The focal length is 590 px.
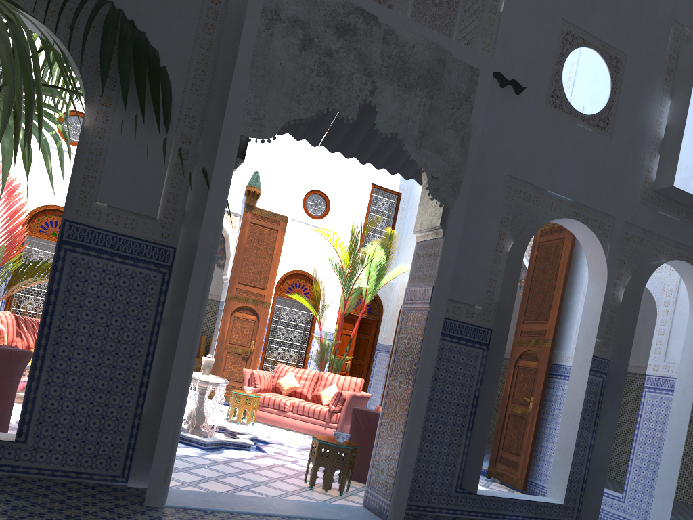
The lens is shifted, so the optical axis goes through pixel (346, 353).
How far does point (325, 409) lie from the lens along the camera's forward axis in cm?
627

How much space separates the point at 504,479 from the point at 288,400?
240 cm

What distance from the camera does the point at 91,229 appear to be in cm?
256

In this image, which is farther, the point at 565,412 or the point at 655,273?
the point at 655,273

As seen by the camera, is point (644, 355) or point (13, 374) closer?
point (13, 374)

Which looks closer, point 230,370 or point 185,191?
point 185,191

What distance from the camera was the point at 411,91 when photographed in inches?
111

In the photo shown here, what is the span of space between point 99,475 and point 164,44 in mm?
1936

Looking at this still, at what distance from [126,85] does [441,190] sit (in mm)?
1489

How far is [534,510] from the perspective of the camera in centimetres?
367

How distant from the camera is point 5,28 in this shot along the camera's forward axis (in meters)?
2.06

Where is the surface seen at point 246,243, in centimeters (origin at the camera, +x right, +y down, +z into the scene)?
(-125, -138, 743)

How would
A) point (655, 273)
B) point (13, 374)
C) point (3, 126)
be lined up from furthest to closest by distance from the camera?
point (655, 273)
point (13, 374)
point (3, 126)

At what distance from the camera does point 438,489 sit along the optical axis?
3.38m

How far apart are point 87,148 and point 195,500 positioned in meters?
1.60

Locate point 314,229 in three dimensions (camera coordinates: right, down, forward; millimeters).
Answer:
(-389, -1497, 7171)

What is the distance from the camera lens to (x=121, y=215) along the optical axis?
261 cm

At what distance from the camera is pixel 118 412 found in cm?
266

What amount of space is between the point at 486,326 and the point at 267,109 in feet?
5.59

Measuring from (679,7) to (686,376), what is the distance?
7.97 feet

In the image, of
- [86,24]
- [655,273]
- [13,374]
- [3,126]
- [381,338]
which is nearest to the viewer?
[3,126]

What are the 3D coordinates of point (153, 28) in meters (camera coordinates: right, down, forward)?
(-0.85, -1.43, 2.60)

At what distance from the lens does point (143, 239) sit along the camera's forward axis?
8.69ft
